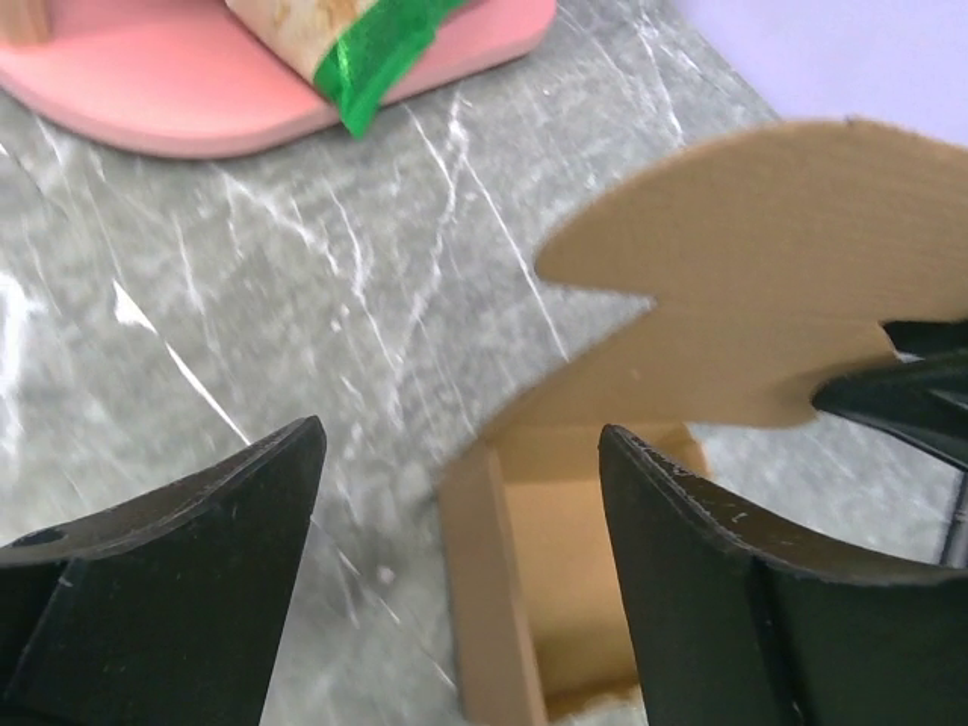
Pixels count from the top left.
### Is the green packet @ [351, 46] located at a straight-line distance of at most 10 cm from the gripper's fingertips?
No.

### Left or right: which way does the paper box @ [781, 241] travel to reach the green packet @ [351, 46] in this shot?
left

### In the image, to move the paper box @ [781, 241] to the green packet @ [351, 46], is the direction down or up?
up

